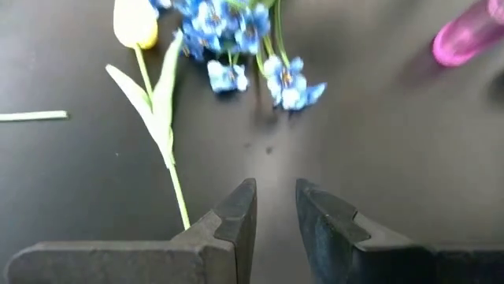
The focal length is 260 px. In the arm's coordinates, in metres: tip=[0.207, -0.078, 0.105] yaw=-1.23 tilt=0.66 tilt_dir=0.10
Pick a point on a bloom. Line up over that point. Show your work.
Bloom: pixel (228, 79)
Going straight down, the gripper lands at: (242, 205)
Offset right in the image ≈ -0.016 m
Offset up in the image ≈ 0.108 m
Image right, in the arm's axes = (cos(yaw), sin(yaw)) = (cos(-1.23), sin(-1.23)) = (0.334, -0.942)
Image up, in the arm's axes = (-sin(yaw), cos(yaw)) = (0.942, 0.334)
Move = offset right · image right + offset up · image up = -0.016 · (0.334, -0.942) + 0.108 · (0.942, 0.334) = (0.096, 0.051) m
Target = tip + move = (0.207, -0.078) + (0.096, 0.051) = (0.303, -0.027) m
Distance to move = √(0.096² + 0.051²) = 0.109 m
Lined up before moving (within 0.02 m)? 0.109 ≥ 0.02, so no
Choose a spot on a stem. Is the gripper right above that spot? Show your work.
Stem: pixel (170, 166)
Going straight down, the gripper lands at: (242, 205)
Offset right in the image ≈ -0.062 m
Offset up in the image ≈ 0.032 m
Image right, in the arm's axes = (cos(yaw), sin(yaw)) = (cos(-1.23), sin(-1.23)) = (0.334, -0.942)
Image up, in the arm's axes = (-sin(yaw), cos(yaw)) = (0.942, 0.334)
Move = offset right · image right + offset up · image up = -0.062 · (0.334, -0.942) + 0.032 · (0.942, 0.334) = (0.009, 0.069) m
Target = tip + move = (0.207, -0.078) + (0.009, 0.069) = (0.216, -0.009) m
Distance to move = √(0.009² + 0.069²) = 0.070 m
Lined up (within 0.02 m)? 0.070 ≥ 0.02, so no
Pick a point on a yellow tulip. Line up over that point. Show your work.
Yellow tulip: pixel (135, 20)
Going straight down, the gripper lands at: (242, 205)
Offset right in the image ≈ -0.098 m
Offset up in the image ≈ 0.154 m
Image right, in the arm's axes = (cos(yaw), sin(yaw)) = (cos(-1.23), sin(-1.23)) = (0.334, -0.942)
Image up, in the arm's axes = (-sin(yaw), cos(yaw)) = (0.942, 0.334)
Move = offset right · image right + offset up · image up = -0.098 · (0.334, -0.942) + 0.154 · (0.942, 0.334) = (0.112, 0.144) m
Target = tip + move = (0.207, -0.078) + (0.112, 0.144) = (0.319, 0.066) m
Distance to move = √(0.112² + 0.144²) = 0.182 m
Lined up before moving (within 0.02 m)? 0.182 ≥ 0.02, so no
